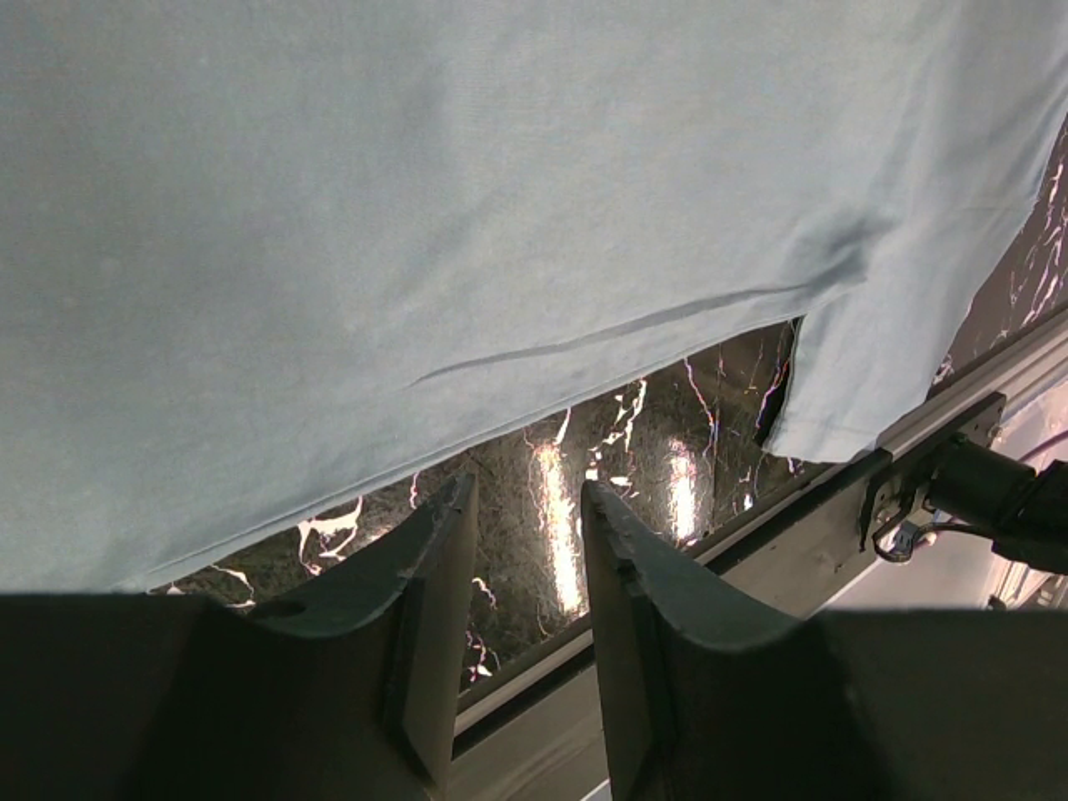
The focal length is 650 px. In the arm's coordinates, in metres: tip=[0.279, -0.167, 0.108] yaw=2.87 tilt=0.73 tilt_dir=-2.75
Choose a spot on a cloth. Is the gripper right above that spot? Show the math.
Cloth: at (324, 242)
Where the gripper would land: (366, 362)
Offset right in the picture ≈ -0.010 m
Offset up in the picture ≈ 0.041 m
Picture right, in the arm's axes = (cos(yaw), sin(yaw)) = (cos(2.87), sin(2.87)) = (-0.963, 0.268)
Picture up, in the arm's axes = (-sin(yaw), cos(yaw)) = (-0.268, -0.963)
Move = offset right × picture right + offset up × picture up = -0.010 × (-0.963, 0.268) + 0.041 × (-0.268, -0.963) = (-0.001, -0.042) m
New position = tip + move = (0.279, -0.167) + (-0.001, -0.042) = (0.278, -0.209) m
Length of the move = √((-0.001)² + (-0.042)²) = 0.042 m
Lined up (within 0.02 m)? 0.042 ≥ 0.02, so no
